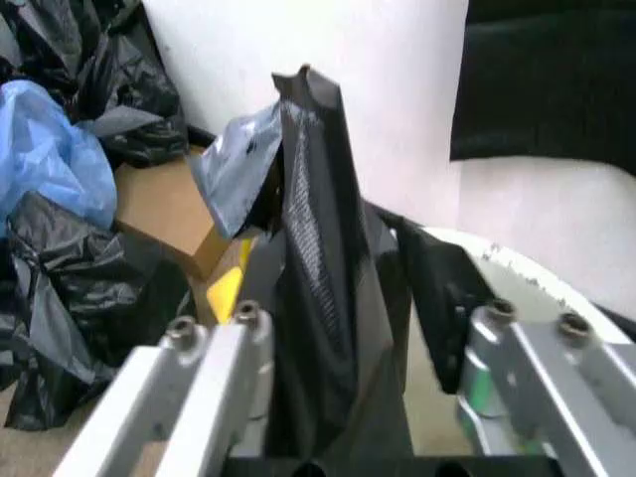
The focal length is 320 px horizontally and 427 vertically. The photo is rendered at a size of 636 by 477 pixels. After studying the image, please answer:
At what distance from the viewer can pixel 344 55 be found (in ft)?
1.488

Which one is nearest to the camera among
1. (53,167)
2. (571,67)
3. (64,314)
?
(571,67)

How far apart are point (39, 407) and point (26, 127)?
0.360 m

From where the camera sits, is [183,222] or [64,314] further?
[183,222]

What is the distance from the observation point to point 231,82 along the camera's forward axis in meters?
0.621

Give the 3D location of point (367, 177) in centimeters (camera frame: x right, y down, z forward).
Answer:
(9.3, -8.1, 55.1)

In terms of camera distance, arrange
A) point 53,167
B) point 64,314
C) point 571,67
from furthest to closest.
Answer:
point 53,167, point 64,314, point 571,67

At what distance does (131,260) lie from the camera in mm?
424

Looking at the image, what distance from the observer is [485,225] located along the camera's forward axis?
466mm

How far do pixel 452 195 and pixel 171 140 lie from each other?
54.5 centimetres

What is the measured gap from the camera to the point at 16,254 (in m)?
0.436

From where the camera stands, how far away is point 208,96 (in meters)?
0.686

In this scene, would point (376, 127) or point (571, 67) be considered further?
point (376, 127)

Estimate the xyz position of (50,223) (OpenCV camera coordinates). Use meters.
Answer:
(-0.371, -0.018, 0.451)

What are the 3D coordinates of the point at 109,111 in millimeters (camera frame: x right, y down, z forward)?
(-384, -182, 605)

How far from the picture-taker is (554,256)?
0.430 metres

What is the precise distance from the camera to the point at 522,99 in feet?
1.062

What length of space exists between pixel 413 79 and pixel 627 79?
206mm

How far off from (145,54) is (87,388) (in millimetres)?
488

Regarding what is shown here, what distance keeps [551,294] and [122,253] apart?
46.1cm

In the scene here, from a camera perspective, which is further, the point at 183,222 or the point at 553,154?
the point at 183,222

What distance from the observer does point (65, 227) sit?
0.448 metres

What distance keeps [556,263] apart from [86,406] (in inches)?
27.04
